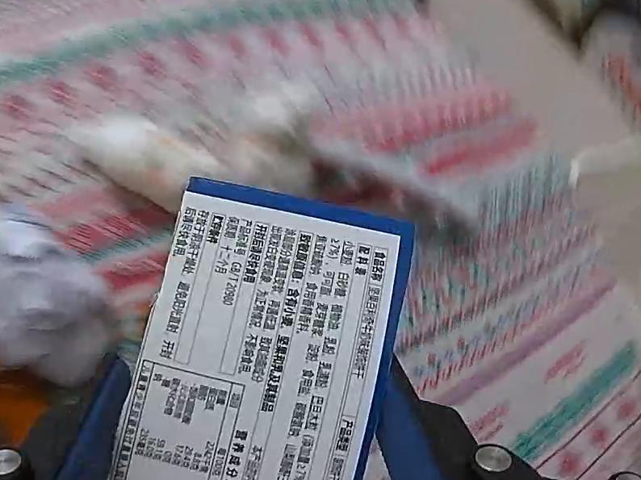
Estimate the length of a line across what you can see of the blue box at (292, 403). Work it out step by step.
True span ≈ 5.6 cm
Opposite edges: (137, 361), (378, 427)
Apparent span = √((378 − 137)² + (427 − 361)²) = 250 px
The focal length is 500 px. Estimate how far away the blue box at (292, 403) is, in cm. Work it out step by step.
Distance from the camera = focal length × true span ÷ apparent span = 500 × 5.6 ÷ 250 = 11.2 cm
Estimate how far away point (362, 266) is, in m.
0.115
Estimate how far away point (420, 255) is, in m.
0.254
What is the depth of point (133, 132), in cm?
23.9
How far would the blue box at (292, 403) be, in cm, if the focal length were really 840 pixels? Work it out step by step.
Distance from the camera = focal length × true span ÷ apparent span = 840 × 5.6 ÷ 250 = 18.8 cm
